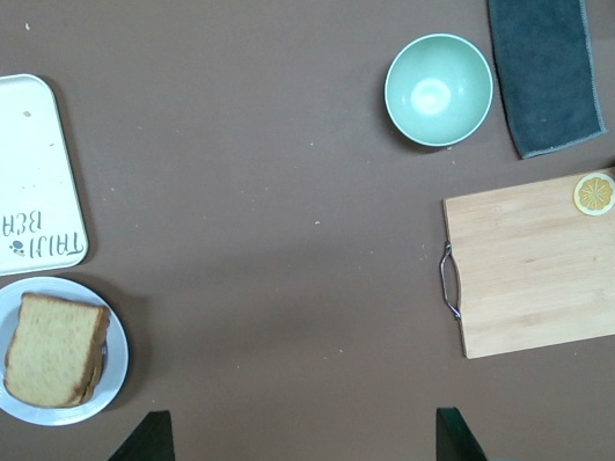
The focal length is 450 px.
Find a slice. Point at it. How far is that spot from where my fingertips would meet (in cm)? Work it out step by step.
Where the fingertips would meet: pixel (305, 416), depth ≈ 16.4 cm
Slice: pixel (52, 356), depth ≈ 60.4 cm
Ahead = object depth − fingertip depth = 60.4 − 16.4 = 44.0 cm
Right of the fingertips ≈ -37.3 cm
Down from the fingertips ≈ 8.0 cm
Distance = √(ahead² + right² + down²) = √(44.0² + (-37.3)² + 8.0²) = 58.2 cm
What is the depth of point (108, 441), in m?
0.703
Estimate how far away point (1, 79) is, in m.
0.600
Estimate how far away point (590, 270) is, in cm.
63.2
